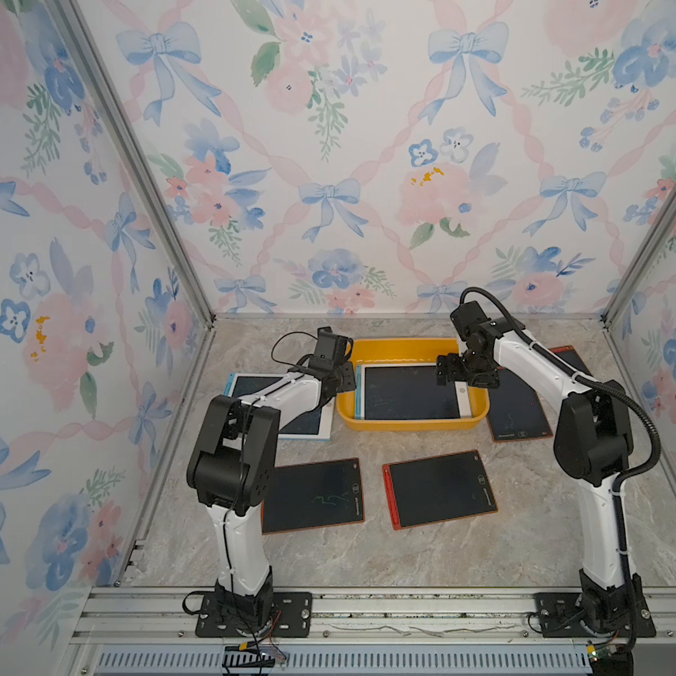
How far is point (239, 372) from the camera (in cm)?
110.4
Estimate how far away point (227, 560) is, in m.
0.60
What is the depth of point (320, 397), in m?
0.73
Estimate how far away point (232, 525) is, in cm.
55.9
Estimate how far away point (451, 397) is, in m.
1.05
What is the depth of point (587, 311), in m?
1.26
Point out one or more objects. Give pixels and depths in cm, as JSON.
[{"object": "aluminium mounting rail", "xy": [343, 617], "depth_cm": 76.9}]
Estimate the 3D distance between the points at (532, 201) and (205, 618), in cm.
109.6
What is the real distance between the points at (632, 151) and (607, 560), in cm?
82.2
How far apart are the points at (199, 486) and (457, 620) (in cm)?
53.7
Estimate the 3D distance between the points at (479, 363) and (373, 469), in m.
0.34
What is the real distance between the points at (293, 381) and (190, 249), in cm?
63.4
